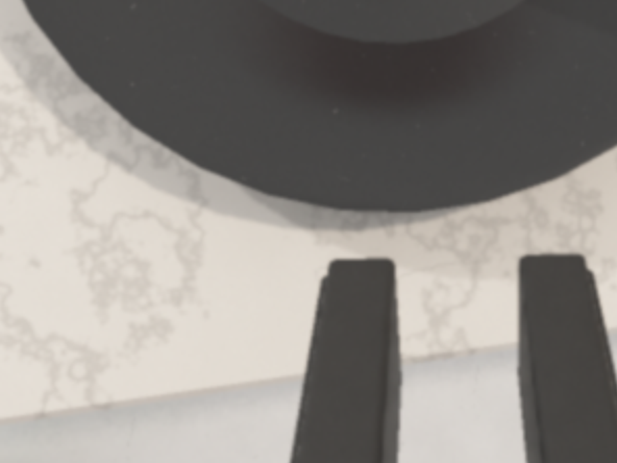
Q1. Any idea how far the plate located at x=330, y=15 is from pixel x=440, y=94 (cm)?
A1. About 3.5cm, straight-line.

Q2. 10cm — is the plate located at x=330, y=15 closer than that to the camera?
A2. no

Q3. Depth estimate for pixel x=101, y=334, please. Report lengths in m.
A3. Maybe 0.276m.

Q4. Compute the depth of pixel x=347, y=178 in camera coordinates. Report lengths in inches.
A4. About 10.0in.

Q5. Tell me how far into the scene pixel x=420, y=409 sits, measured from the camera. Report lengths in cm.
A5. About 96.0cm.

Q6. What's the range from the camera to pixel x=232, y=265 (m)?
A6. I'd say 0.275m.

